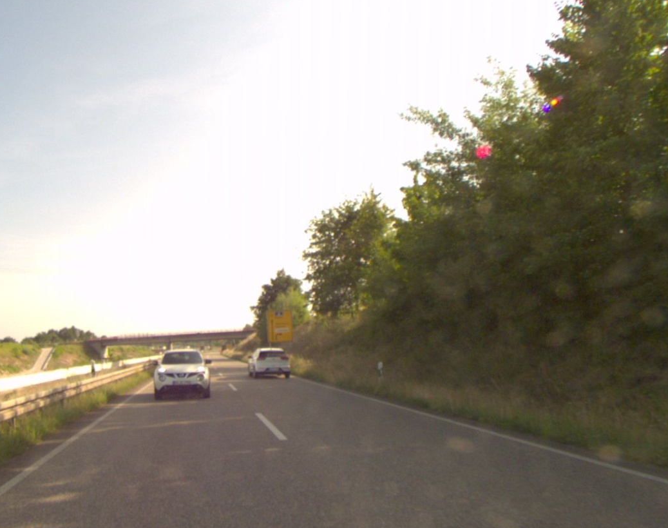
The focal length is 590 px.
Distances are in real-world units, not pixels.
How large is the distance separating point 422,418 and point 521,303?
6.73 m

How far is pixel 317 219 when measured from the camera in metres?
55.3

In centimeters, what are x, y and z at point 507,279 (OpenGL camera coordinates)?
(434, -52, -1742)

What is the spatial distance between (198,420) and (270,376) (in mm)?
13956

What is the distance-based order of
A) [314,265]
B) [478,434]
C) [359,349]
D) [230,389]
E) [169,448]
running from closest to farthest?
[169,448], [478,434], [230,389], [359,349], [314,265]

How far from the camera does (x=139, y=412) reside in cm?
1443

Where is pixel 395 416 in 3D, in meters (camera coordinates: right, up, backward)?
(1.29, -3.51, -13.83)

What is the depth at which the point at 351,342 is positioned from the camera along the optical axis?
40.6 m

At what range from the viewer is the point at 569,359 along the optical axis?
1717cm

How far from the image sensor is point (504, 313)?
1946cm

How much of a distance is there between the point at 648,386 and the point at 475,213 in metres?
8.49

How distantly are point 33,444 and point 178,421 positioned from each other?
14.1 feet

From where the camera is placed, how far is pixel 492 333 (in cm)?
2190

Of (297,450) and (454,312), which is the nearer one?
(297,450)

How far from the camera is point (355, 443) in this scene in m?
9.85

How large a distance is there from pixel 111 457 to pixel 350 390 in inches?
542

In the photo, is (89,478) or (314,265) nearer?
(89,478)

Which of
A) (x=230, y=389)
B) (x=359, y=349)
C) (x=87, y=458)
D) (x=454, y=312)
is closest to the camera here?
(x=87, y=458)

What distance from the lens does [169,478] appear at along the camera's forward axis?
7.01 meters

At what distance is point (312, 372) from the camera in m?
29.4

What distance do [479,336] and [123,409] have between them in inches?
500

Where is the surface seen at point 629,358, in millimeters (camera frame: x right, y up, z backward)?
(6480, -2316, -15389)

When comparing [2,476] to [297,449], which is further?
[297,449]
